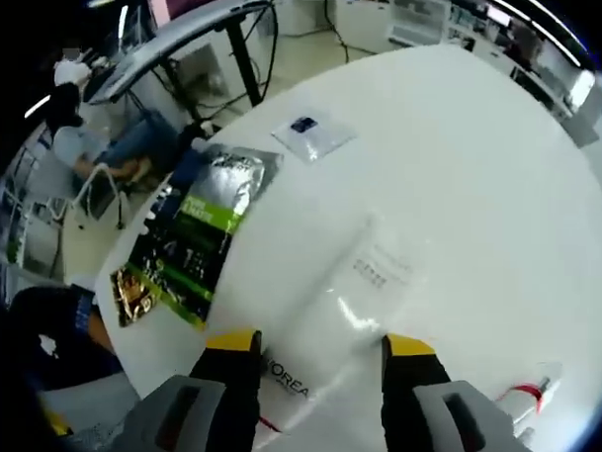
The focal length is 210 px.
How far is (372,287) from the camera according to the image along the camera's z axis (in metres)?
0.129

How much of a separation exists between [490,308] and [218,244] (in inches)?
8.86

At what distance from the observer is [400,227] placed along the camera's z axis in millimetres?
143

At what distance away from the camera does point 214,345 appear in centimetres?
8.0

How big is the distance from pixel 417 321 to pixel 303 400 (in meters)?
0.094

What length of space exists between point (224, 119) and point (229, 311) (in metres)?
1.605

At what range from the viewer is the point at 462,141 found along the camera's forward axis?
0.172 m

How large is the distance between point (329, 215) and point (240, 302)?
0.090m

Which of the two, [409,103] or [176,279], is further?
[409,103]

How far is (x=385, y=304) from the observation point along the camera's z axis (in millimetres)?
123

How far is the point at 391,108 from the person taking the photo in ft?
0.655

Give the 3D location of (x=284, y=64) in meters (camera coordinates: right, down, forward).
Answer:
(-0.210, -1.685, 1.703)

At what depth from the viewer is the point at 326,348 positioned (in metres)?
0.117

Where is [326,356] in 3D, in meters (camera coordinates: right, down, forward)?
(0.015, 0.083, 0.115)

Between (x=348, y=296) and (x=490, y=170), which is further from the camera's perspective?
(x=490, y=170)

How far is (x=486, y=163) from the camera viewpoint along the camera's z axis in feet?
0.517

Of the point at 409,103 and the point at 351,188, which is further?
the point at 409,103
